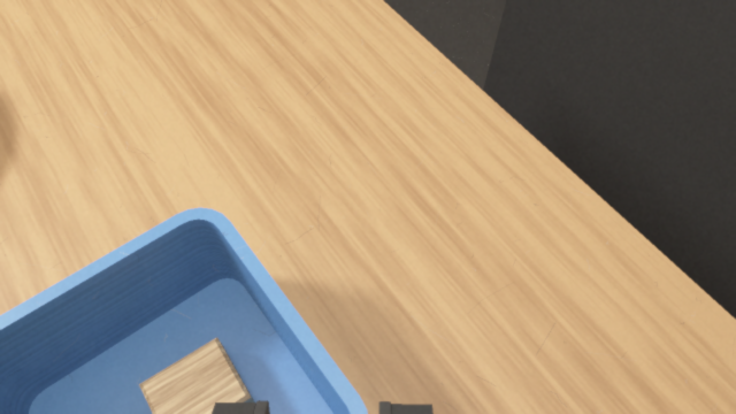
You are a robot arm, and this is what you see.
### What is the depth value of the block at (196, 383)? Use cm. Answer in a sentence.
The block at (196, 383) sits about 18.8 centimeters away.

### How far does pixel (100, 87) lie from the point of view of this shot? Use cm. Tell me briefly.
About 28.1 centimeters.

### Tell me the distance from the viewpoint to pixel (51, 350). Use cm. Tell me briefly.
Estimated at 18.8 centimeters.

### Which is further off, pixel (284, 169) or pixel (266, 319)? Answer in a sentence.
It would be pixel (284, 169).

